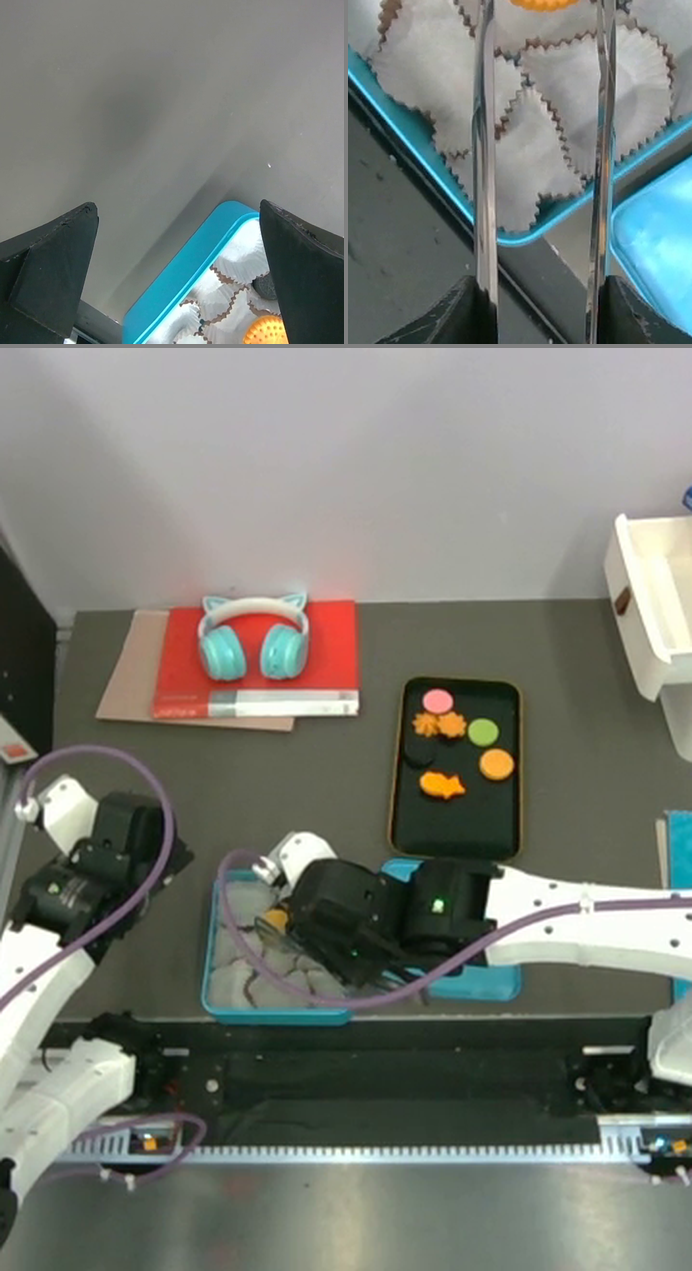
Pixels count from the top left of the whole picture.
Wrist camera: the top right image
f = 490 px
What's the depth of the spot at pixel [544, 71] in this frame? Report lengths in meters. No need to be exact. Close to 0.26 meters.
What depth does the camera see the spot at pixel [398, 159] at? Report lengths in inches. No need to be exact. Depth: 12 inches.
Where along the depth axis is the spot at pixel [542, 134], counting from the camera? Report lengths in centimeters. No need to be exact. 26 centimeters from the camera.
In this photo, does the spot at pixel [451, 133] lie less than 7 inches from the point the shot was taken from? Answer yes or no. no
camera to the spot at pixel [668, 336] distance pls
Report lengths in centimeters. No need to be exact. The camera is 9 centimeters from the spot at pixel [668, 336].
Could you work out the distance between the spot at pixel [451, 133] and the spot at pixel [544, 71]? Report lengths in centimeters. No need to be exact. The distance is about 6 centimeters.
